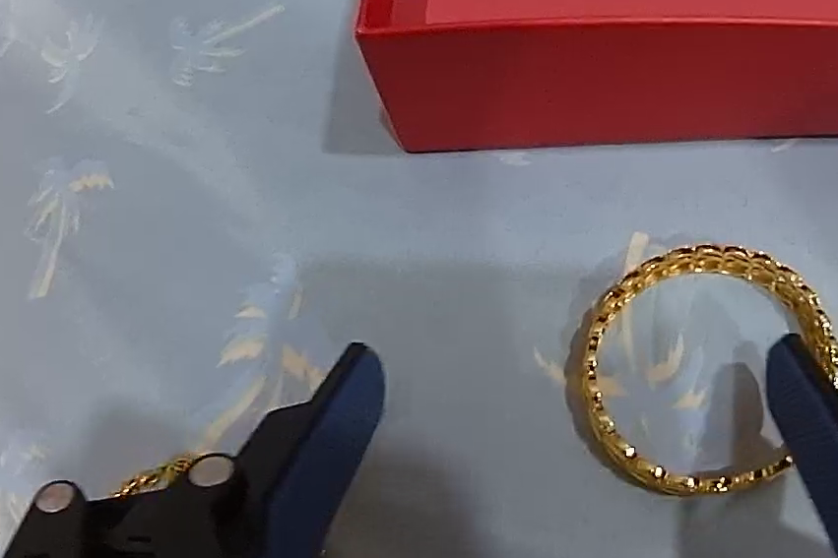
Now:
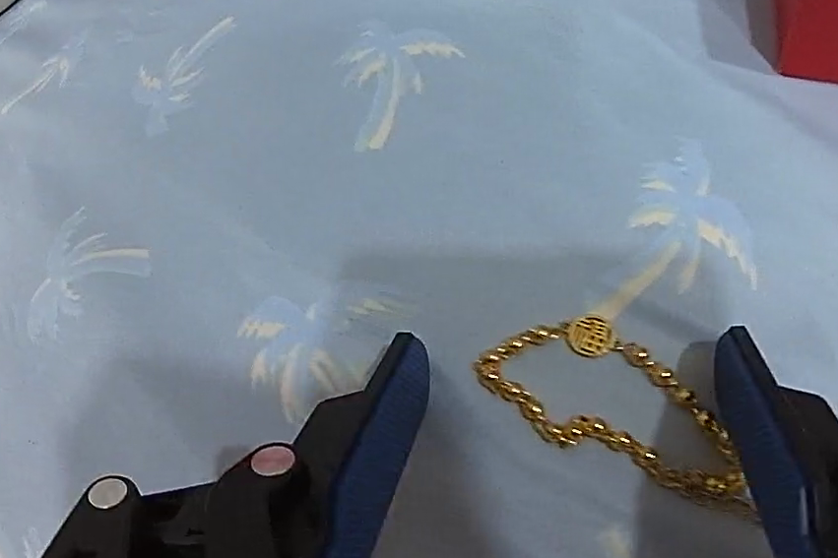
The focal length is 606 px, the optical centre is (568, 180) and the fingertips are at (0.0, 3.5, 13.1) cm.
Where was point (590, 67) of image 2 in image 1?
[206, 181]
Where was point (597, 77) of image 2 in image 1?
[213, 193]
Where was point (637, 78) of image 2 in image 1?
[249, 187]
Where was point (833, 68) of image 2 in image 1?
[464, 136]
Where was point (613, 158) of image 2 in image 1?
[219, 283]
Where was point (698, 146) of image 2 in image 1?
[292, 261]
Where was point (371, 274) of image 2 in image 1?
[33, 421]
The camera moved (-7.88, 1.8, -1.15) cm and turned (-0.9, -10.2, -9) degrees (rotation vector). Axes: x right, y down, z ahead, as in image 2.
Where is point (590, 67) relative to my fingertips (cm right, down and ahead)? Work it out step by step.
In image 1: (206, 181)
Lens distortion: too large to triangulate
Depth by eye ≈ 17.7 cm
Right of the camera = (x − centre x) × depth ÷ focal length = (590 − 568) × 17.7 ÷ 606 = 0.6 cm
Down from the camera = (y − centre y) × depth ÷ focal length = (67 − 180) × 17.7 ÷ 606 = -3.3 cm
From the fingertips = (right, down, depth) − fingertips = (0.6, -3.3, 17.7) − (0.0, 3.5, 13.1) = (0.6, -6.8, 4.6) cm
Is that point where the fingertips would close? no
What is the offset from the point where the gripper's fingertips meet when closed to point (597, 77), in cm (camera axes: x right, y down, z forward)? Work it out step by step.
In image 1: (213, 193)
Lens distortion: too large to triangulate
Depth by eye ≈ 17.5 cm
Right of the camera = (x − centre x) × depth ÷ focal length = (597 − 568) × 17.5 ÷ 606 = 0.8 cm
Down from the camera = (y − centre y) × depth ÷ focal length = (77 − 180) × 17.5 ÷ 606 = -3.0 cm
From the fingertips = (right, down, depth) − fingertips = (0.8, -3.0, 17.5) − (0.0, 3.5, 13.1) = (0.8, -6.5, 4.4) cm
Is that point where the fingertips would close? no
